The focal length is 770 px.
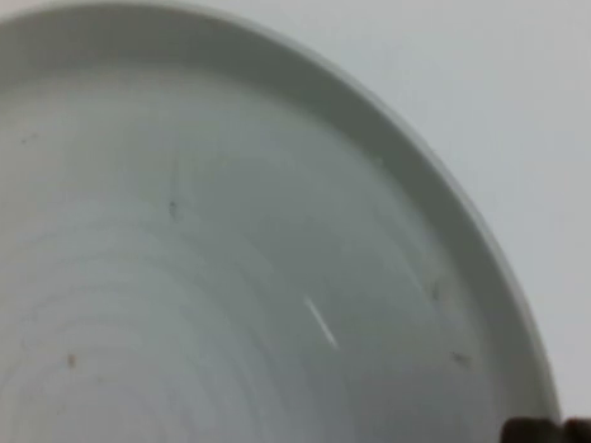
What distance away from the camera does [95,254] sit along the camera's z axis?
17.0cm

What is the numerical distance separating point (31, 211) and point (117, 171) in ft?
0.07

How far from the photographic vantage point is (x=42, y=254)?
17.0 centimetres

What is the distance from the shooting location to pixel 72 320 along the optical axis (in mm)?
167

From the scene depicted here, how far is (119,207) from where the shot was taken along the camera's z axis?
6.77 inches

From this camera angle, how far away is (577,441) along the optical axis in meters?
0.11

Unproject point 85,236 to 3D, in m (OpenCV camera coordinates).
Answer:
(-0.047, 0.003, 0.171)

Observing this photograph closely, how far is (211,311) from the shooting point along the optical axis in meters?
0.17

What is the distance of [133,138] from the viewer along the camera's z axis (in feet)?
0.57

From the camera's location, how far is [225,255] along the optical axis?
16.9 centimetres

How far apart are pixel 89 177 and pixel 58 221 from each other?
0.01 meters

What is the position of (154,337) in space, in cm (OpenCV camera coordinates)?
(-3.1, 2.5, 16.5)

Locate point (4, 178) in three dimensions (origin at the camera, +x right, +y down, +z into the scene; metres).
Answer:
(-0.066, -0.010, 0.172)

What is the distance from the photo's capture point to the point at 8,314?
169 millimetres
